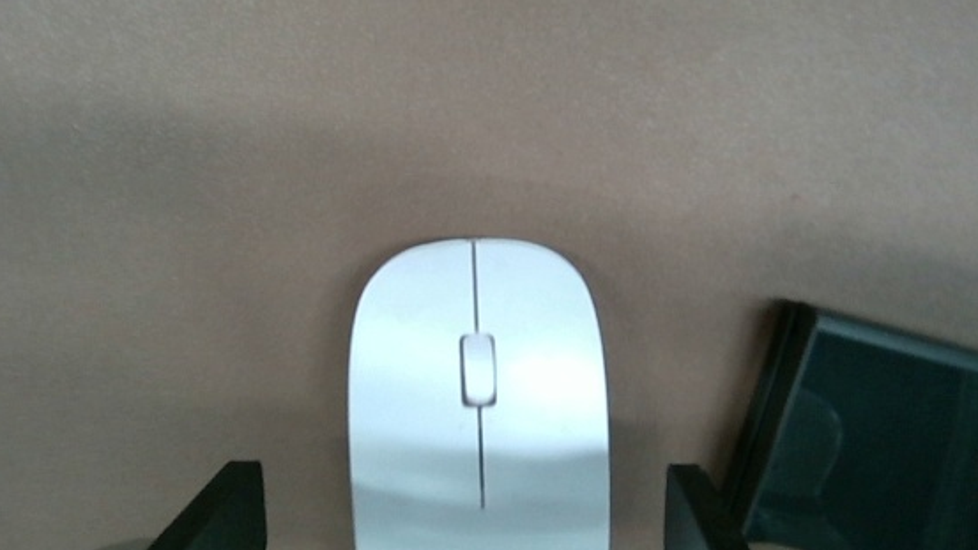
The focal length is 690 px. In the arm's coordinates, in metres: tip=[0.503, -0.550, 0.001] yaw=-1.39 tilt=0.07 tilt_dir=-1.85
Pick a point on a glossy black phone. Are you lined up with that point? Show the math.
Glossy black phone: pixel (902, 453)
Where the gripper would land: (466, 517)
Gap right in the picture ≈ 0.104 m
Gap up in the picture ≈ 0.014 m
Picture right, in the arm's axes = (cos(yaw), sin(yaw)) = (cos(-1.39), sin(-1.39)) = (0.180, -0.984)
Picture up, in the arm's axes = (-sin(yaw), cos(yaw)) = (0.984, 0.180)
Move = gap right × picture right + gap up × picture up = 0.104 × (0.180, -0.984) + 0.014 × (0.984, 0.180) = (0.032, -0.100) m
Goal = tip + move = (0.503, -0.550) + (0.032, -0.100) = (0.535, -0.650) m
Distance to move = √(0.032² + (-0.100)²) = 0.105 m
Lined up (within 0.02 m)? 0.105 ≥ 0.02, so no
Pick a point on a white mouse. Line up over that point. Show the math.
White mouse: pixel (478, 446)
Where the gripper would land: (466, 517)
Gap right in the picture ≈ 0.003 m
Gap up in the picture ≈ 0.022 m
Picture right, in the arm's axes = (cos(yaw), sin(yaw)) = (cos(-1.39), sin(-1.39)) = (0.180, -0.984)
Picture up, in the arm's axes = (-sin(yaw), cos(yaw)) = (0.984, 0.180)
Move = gap right × picture right + gap up × picture up = 0.003 × (0.180, -0.984) + 0.022 × (0.984, 0.180) = (0.022, 0.001) m
Goal = tip + move = (0.503, -0.550) + (0.022, 0.001) = (0.525, -0.549) m
Distance to move = √(0.022² + 0.001²) = 0.022 m
Lined up before the move (within 0.02 m)? 0.022 ≥ 0.02, so no
